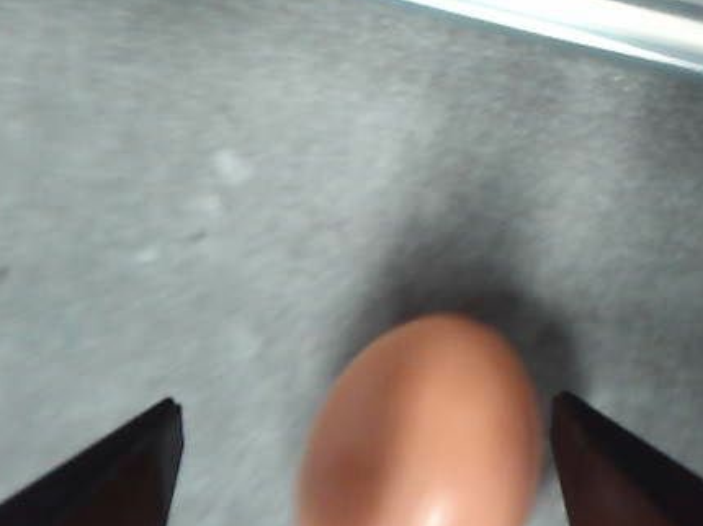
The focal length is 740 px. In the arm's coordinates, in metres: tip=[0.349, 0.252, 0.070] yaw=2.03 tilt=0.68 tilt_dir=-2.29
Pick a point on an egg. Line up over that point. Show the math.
Egg: at (422, 471)
Where the gripper would land: (381, 420)
Gap right in the picture: about 0.007 m
Gap up in the picture: about -0.008 m
Picture right, in the arm's axes = (cos(yaw), sin(yaw)) = (cos(2.03), sin(2.03)) = (-0.443, 0.896)
Picture up, in the arm's axes = (-sin(yaw), cos(yaw)) = (-0.896, -0.443)
Move = gap right * picture right + gap up * picture up = 0.007 * (-0.443, 0.896) + (-0.008) * (-0.896, -0.443) = (0.004, 0.010) m
Goal = tip + move = (0.349, 0.252) + (0.004, 0.010) = (0.353, 0.262) m
Length of the move = sqrt(0.004^2 + 0.010^2) = 0.011 m
Lined up already (within 0.02 m)? 0.011 < 0.02, so yes
